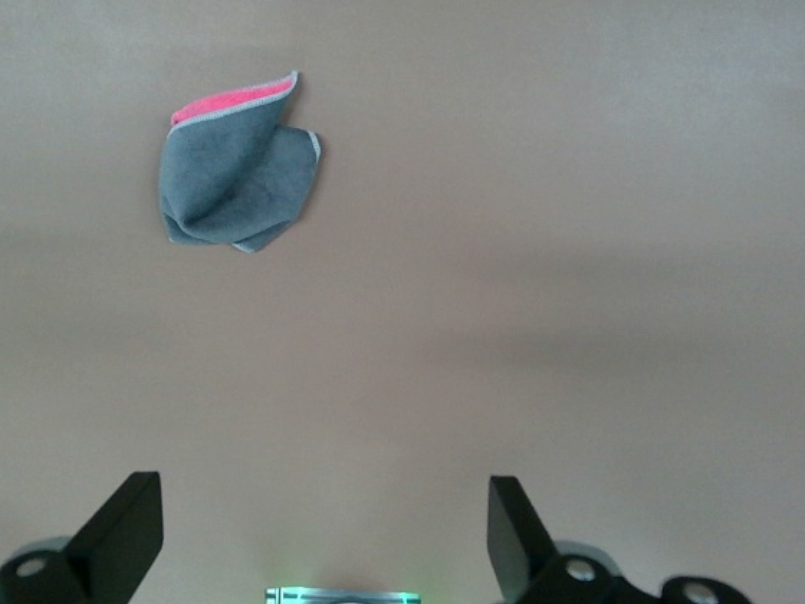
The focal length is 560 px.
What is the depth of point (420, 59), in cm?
52.5
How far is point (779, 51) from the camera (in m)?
0.522
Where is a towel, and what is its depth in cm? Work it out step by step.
Pixel: (237, 170)
Edges: (160, 194), (319, 148)
Apparent size = sqrt((319 - 160)^2 + (194 - 148)^2) = 166 px
Physical size ≈ 15.5 cm
Depth = focal length * physical size / apparent size = 560 * 15.5 / 166 = 52.3 cm
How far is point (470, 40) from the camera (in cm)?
51.9
